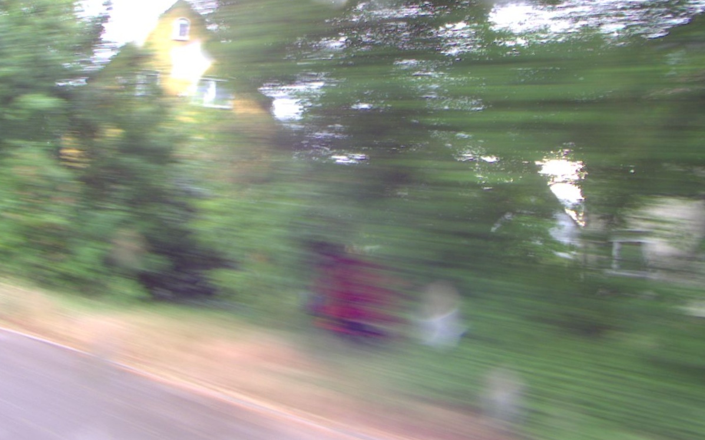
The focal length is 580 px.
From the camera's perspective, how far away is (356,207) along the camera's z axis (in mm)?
5770

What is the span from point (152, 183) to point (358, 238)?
6471mm

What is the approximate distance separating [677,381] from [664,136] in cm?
185

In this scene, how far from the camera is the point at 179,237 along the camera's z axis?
11.7m

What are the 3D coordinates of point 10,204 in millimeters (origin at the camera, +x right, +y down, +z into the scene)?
(-5632, -255, 9160)

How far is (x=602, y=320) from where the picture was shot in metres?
4.76

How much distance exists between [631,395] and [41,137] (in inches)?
370

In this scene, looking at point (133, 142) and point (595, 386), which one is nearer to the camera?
point (595, 386)

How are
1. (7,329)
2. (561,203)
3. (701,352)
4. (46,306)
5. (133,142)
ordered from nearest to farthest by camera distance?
(561,203)
(701,352)
(7,329)
(46,306)
(133,142)

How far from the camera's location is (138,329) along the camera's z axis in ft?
22.8

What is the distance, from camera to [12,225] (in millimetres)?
8684

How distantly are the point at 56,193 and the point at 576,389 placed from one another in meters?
8.28

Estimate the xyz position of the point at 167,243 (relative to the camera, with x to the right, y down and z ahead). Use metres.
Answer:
(-3.58, 0.43, 10.97)

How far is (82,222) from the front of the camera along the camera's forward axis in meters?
10.2

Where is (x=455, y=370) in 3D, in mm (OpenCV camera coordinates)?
(808, 1148, 4618)

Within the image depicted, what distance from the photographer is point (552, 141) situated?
13.1ft

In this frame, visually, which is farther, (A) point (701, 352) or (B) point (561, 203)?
(A) point (701, 352)

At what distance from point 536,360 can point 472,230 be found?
1.12m

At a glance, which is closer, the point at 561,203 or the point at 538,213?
the point at 561,203

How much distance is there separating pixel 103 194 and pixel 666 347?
1078 cm

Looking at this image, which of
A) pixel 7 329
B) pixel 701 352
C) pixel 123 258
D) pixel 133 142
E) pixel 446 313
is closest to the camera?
pixel 701 352

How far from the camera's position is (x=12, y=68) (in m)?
9.16

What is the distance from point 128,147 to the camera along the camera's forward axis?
37.2 ft
